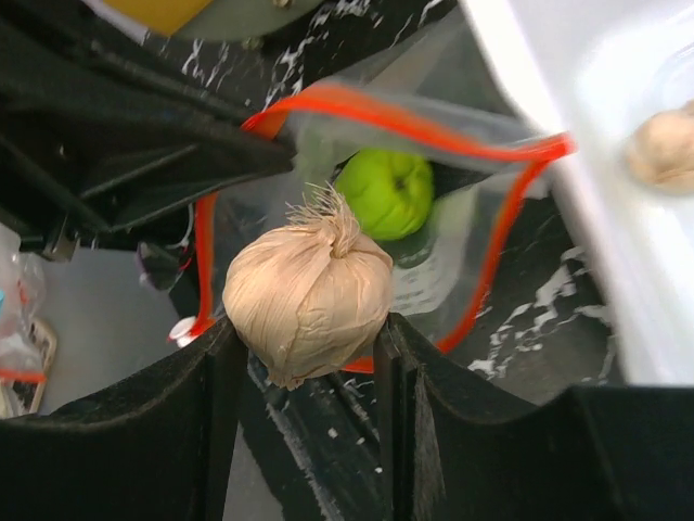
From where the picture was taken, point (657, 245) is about 0.284 m away.
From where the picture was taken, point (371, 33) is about 0.412 m away.
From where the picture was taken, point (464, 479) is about 0.058 m away.
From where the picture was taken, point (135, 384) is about 0.084 m away.
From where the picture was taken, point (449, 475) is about 0.063 m away.
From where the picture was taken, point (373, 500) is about 0.379 m away.
